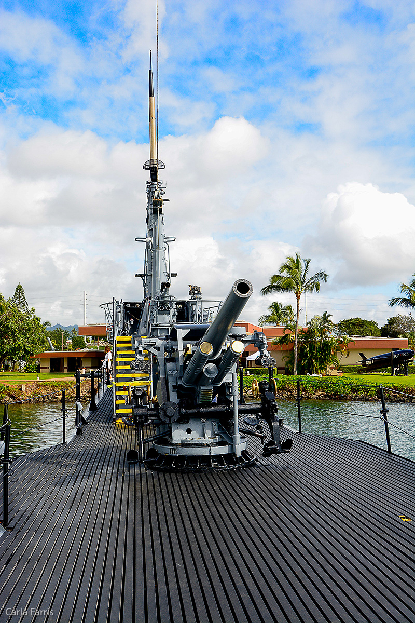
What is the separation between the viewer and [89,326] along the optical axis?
40.5 metres

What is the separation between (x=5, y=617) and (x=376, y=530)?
326cm

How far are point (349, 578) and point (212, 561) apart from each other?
109 centimetres

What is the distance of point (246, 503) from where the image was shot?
16.4ft

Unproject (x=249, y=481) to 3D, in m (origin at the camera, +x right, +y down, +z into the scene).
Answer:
(0.57, 2.27, 5.84)

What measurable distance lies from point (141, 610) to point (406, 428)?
1481 centimetres

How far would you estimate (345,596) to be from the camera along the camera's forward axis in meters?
3.12

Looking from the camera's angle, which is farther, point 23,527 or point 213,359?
point 213,359

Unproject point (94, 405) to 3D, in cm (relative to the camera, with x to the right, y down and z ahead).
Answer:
(-328, 273, 1270)

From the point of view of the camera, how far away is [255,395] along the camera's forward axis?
9.00 meters

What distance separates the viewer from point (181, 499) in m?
5.16

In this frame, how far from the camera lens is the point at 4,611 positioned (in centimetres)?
296

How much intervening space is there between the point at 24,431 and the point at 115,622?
1470 cm

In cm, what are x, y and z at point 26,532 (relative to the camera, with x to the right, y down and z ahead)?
(-176, 215, 423)

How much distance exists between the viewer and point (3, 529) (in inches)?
168

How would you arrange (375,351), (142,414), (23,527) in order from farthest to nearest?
(375,351), (142,414), (23,527)

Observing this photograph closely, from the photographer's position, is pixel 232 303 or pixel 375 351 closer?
pixel 232 303

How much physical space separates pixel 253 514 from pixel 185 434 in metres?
2.09

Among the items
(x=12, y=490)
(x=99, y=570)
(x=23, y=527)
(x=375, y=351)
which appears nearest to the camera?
(x=99, y=570)

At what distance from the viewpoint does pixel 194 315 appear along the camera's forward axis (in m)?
13.7

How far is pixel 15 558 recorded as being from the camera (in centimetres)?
371

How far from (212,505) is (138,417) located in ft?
6.65

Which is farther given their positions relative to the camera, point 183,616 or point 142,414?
point 142,414
